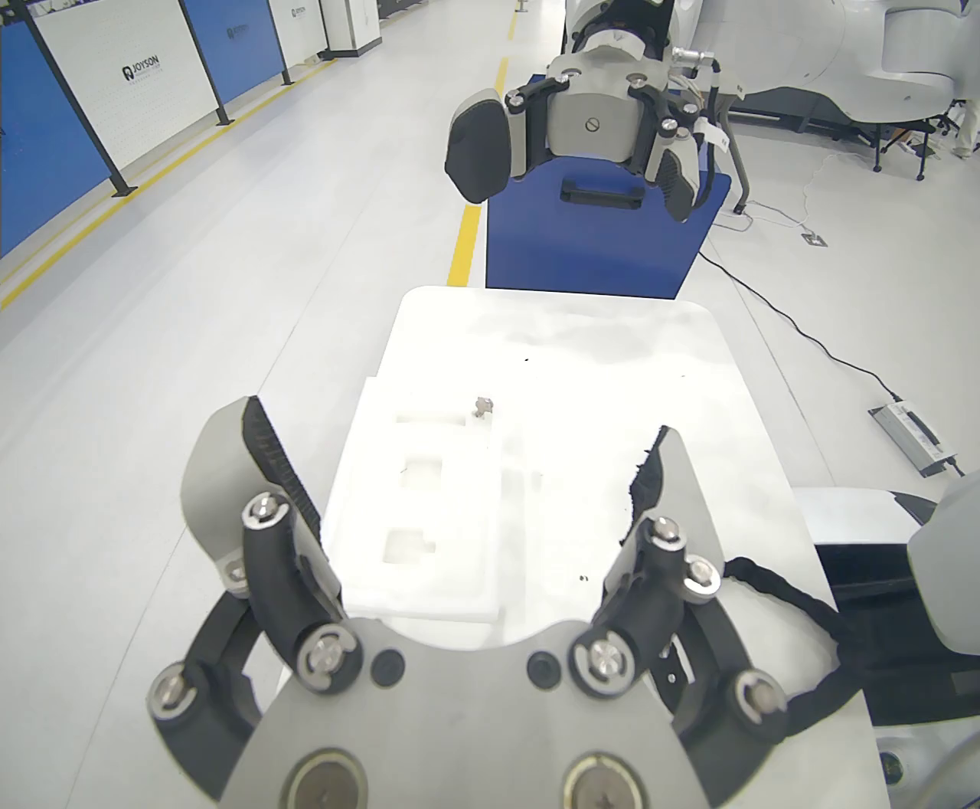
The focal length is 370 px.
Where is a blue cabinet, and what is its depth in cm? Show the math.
Pixel: (597, 236)
Opposite edges: (487, 220), (706, 233)
Apparent size = √((706 - 487)² + (233 - 220)²) = 219 px
Real size ≈ 40.2 cm
Distance = focal length × real size / apparent size = 370 × 40.2 / 219 = 67.9 cm
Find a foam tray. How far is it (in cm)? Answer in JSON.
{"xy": [427, 535], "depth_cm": 41.0}
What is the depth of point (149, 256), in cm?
194.8
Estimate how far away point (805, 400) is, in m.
1.313
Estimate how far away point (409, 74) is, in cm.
403.2
